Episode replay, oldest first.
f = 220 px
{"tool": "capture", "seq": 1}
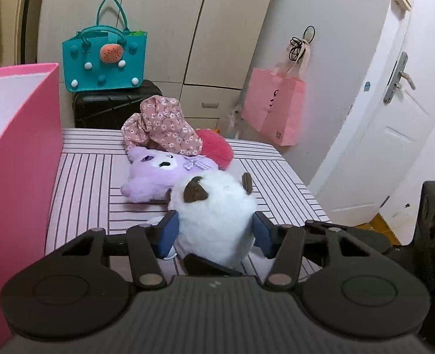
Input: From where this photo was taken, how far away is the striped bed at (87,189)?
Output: Approximately 19.7 cm.
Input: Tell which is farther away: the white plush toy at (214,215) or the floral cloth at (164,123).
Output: The farther one is the floral cloth.
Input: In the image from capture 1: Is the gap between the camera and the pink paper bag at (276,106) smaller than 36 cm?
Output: no
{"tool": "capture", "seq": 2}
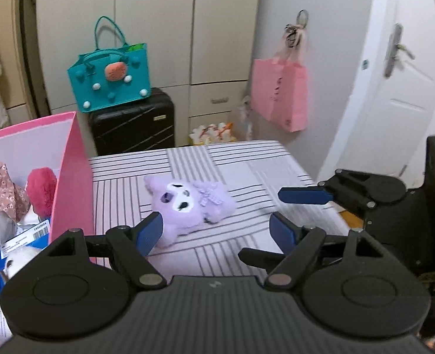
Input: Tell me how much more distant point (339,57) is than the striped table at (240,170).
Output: 22.9 cm farther.
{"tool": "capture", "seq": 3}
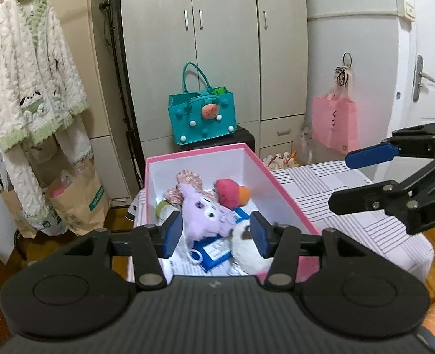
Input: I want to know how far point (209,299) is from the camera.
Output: Point (209,299) sits about 5.0 cm away.
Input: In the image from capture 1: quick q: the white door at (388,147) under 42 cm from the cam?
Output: no
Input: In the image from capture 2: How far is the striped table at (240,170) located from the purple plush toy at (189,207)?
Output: Around 13.3 cm.
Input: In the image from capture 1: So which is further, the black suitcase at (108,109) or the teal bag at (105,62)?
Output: The black suitcase, it's more distant.
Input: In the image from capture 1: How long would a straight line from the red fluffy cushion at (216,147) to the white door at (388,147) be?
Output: Best guess: 95.4 cm.
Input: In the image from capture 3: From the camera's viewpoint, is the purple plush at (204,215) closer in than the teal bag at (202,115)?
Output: yes
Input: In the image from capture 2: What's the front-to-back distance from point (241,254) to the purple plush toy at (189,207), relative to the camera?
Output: Roughly 6.7 cm farther from the camera.
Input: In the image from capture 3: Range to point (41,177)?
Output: Depth: 102.7 cm.
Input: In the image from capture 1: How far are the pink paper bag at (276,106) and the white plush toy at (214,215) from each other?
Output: They're about 75.4 cm apart.
